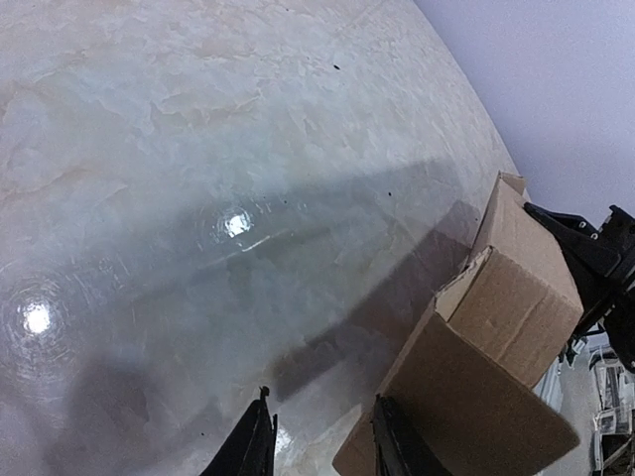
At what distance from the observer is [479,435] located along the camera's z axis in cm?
7.7

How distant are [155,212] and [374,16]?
1.407 ft

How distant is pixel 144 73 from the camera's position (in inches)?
6.62

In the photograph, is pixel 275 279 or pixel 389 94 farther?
pixel 389 94

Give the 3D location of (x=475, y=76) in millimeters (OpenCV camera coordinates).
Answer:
(342, -352, 655)

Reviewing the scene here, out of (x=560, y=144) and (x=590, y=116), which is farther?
(x=560, y=144)

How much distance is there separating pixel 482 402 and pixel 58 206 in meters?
0.170

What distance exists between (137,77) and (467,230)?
1.094 ft

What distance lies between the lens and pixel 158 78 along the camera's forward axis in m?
0.173

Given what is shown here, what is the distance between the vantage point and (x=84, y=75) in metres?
0.143

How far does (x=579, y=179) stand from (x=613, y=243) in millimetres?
526

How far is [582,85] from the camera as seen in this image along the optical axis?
1.674 ft

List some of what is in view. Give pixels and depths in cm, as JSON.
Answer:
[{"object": "cardboard", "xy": [516, 288], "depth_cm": 9.2}]

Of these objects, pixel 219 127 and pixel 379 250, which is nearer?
pixel 219 127

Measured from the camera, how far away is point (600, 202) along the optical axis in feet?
1.841

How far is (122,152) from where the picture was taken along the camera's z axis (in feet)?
0.487

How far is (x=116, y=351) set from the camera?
0.397 ft

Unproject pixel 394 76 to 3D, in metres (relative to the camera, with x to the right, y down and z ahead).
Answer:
(0.088, -0.187, 0.370)
